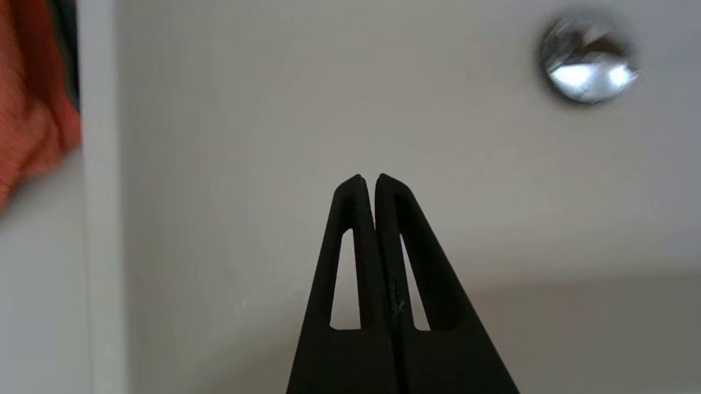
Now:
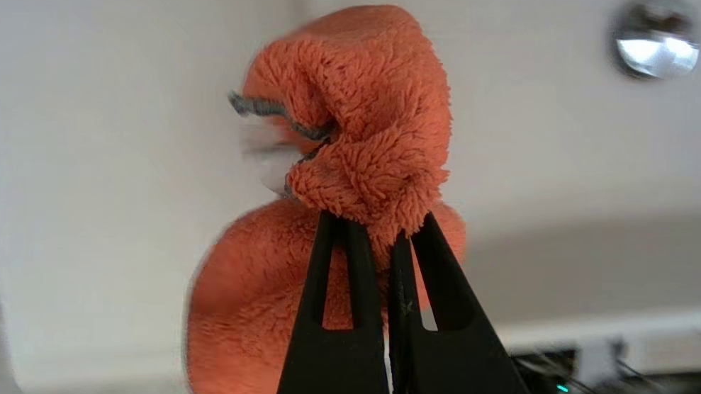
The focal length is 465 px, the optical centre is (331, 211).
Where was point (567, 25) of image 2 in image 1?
[481, 45]
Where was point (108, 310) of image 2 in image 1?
out of view
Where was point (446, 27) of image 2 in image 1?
[331, 44]
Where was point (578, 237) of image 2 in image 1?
[512, 300]
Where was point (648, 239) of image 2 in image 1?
[605, 302]
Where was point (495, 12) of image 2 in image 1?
[393, 29]
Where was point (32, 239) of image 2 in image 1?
out of view
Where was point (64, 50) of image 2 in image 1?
out of view
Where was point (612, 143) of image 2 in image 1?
[549, 181]
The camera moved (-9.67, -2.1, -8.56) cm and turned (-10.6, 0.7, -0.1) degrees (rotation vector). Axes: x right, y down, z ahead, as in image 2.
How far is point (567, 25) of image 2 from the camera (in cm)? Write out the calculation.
Match in image 1: (481, 45)
Lens distortion: small
Corrected for the turn = (481, 45) rotated by (10.6, -0.7, 0.1) degrees = (488, -59)
Disparity in y = -59 - 25 = -84 px
Pixels from centre = -59 - 211 = -270 px
Depth = (focal length * move down - pixels from centre * move ahead) / disparity = (465 * (-2.1) - (-270) * (-8.56)) / (-84) = (-976.5 - 2311.2) / (-84) = -3287.7 / (-84) = 39.1 cm
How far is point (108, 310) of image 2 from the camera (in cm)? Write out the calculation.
Match in image 1: out of view, so can't triangulate
Depth by eye ≈ 33.1 cm
